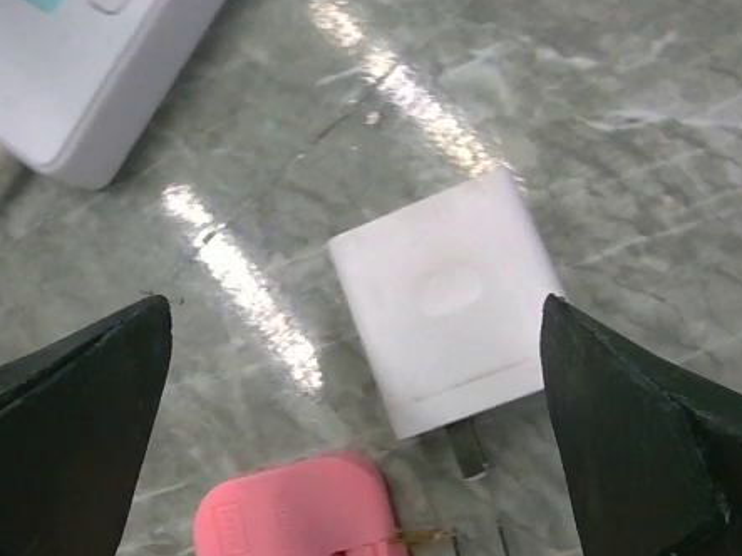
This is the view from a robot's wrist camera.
Does a tool sliding straight from the white plug at column 446, row 300 to the pink plug at column 304, row 555 move toward the image's right edge?
Answer:
no
With y measured upward from the image's bottom edge, is the y of the pink plug at column 304, row 555 less than the y of the white plug at column 446, row 300?
Answer:
yes
Treating the image as a 2D array with row 0 at the bottom, is the pink plug at column 304, row 555 in a higher-numbered row than the white plug at column 446, row 300?
Answer:
no
Someone faces the lens and wants the white plug at column 446, row 300. Starting from the pink plug at column 304, row 555, which way should they reach, their right or left?
Answer:
left
